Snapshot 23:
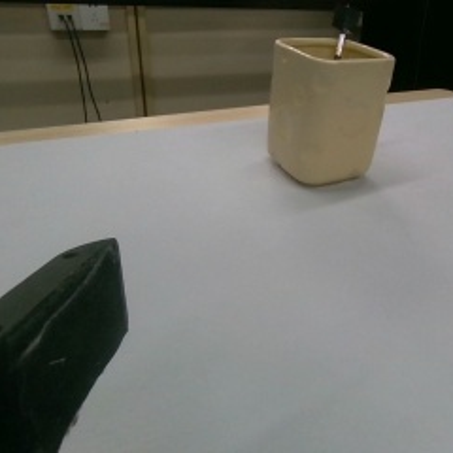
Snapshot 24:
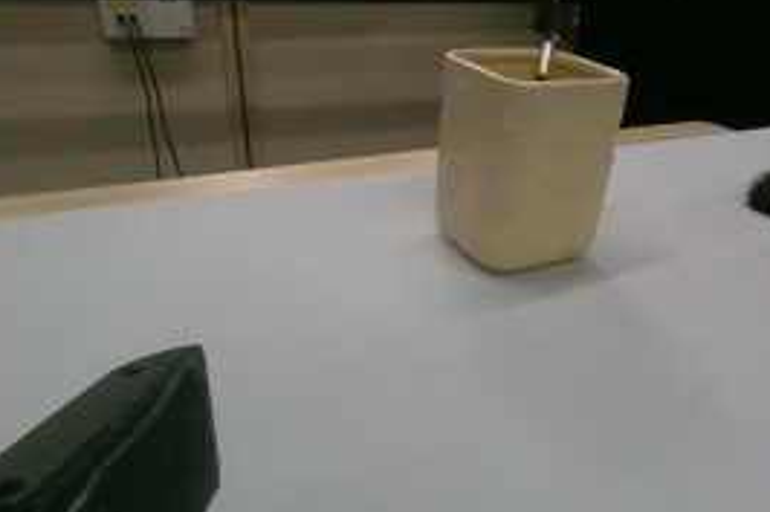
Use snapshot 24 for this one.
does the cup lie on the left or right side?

right

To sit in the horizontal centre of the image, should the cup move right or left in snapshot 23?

left

